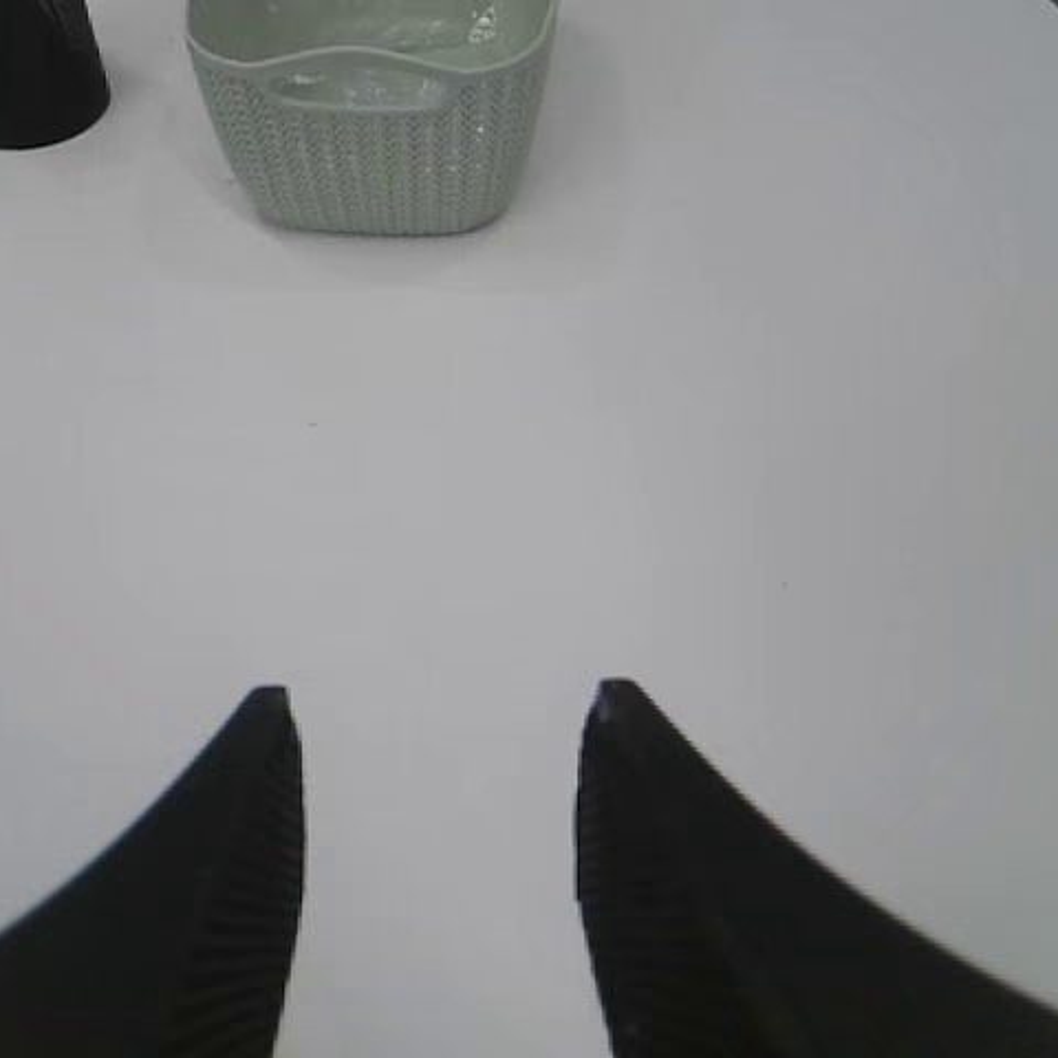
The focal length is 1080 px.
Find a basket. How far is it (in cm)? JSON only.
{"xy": [369, 115], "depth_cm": 42.9}
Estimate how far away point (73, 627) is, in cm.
37.7
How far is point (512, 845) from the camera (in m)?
0.330
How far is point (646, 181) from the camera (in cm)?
51.3
